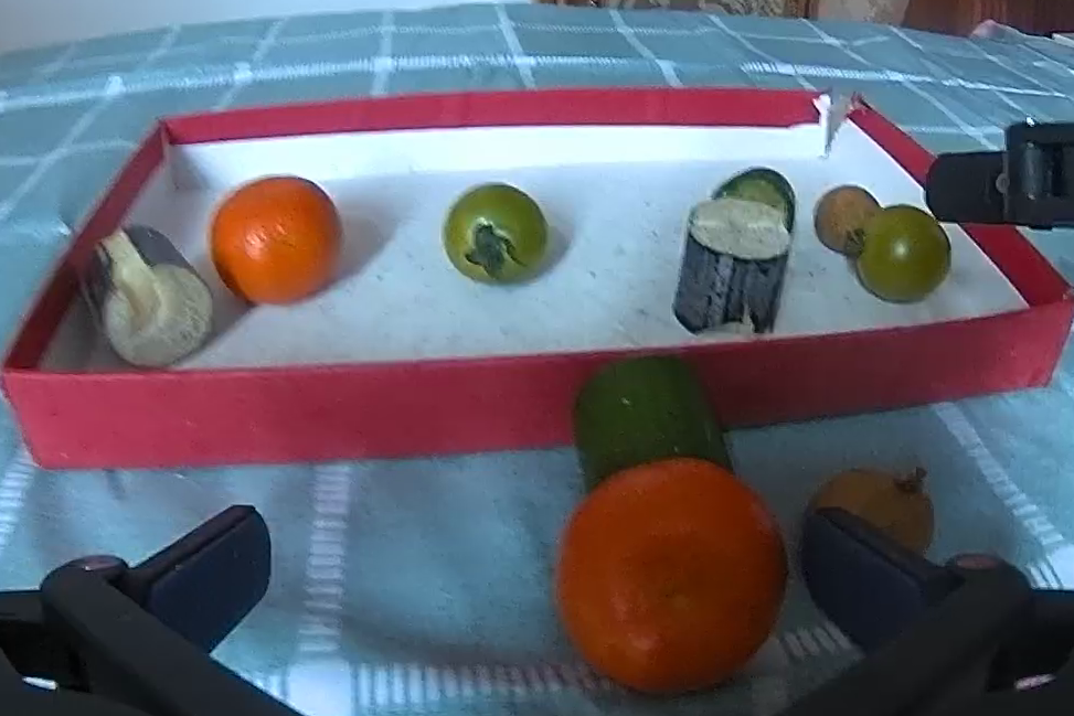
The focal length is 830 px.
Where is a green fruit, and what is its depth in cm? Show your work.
Location: (492, 234)
Edge pixels: (443, 233), (546, 233)
Span in the image = 546 − 443 = 103 px
Real span ≈ 3.3 cm
Distance = focal length × real span ÷ span in the image = 830 × 3.3 ÷ 103 = 26.6 cm
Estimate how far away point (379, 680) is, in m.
0.149
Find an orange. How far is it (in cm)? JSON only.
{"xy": [670, 558], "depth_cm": 13.2}
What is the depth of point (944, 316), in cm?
26.8
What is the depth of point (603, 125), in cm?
35.8
